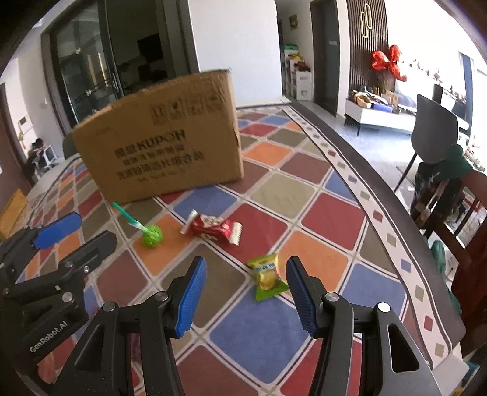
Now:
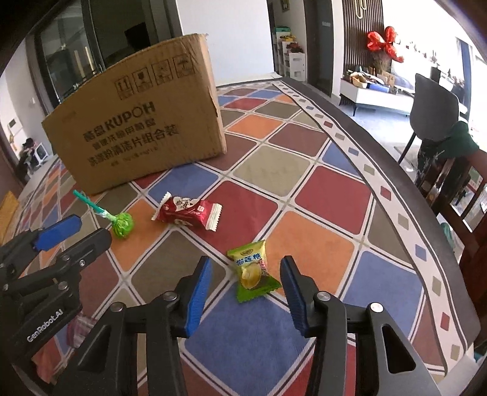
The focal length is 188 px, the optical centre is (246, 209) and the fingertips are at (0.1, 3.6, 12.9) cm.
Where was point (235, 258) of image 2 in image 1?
[254, 266]
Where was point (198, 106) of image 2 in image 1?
[223, 137]
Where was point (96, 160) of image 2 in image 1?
[124, 175]
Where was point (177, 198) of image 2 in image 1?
[203, 216]
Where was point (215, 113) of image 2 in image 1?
[237, 145]
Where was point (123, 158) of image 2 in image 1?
[150, 176]
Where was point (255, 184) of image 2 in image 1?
[268, 207]
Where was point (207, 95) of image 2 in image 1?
[231, 129]
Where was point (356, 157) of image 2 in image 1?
[354, 184]
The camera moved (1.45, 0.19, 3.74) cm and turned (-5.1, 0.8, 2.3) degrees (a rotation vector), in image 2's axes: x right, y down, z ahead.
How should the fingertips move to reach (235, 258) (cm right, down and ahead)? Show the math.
Same point in image 1: (254, 266)
Lens distortion: small
Corrected for the turn = (254, 266) rotated by (5.1, -0.8, -2.3) degrees = (253, 248)
Disparity in x = 253 - 235 = 18 px
Pixels from centre = 253 - 246 = 7 px
Depth = (focal length · move right - pixels from centre · move ahead) / disparity = (188 · 1.45 - 7 · 3.74) / 18 = (272.6 - 26.18) / 18 = 246.42 / 18 = 13.7 cm
Right of the camera = (x - centre x) · depth / focal length = (235 - 246) · 13.7 / 188 = -0.8 cm
Down from the camera = (y - centre y) · depth / focal length = (258 - 209) · 13.7 / 188 = 3.6 cm
Offset = (right, down, depth) - fingertips = (-0.8, 3.6, 13.7) - (0.1, 3.6, 12.9) = (-0.9, 0.0, 0.8) cm
Between the fingers? maybe
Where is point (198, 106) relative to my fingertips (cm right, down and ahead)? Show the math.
Same point in image 1: (223, 137)
Lens distortion: too large to triangulate
Depth by eye ≈ 16.4 cm
Right of the camera ≈ -4.8 cm
Down from the camera ≈ -10.4 cm
Offset = (right, down, depth) - fingertips = (-4.8, -10.4, 16.4) - (0.1, 3.6, 12.9) = (-4.9, -14.0, 3.5) cm
Between the fingers? no
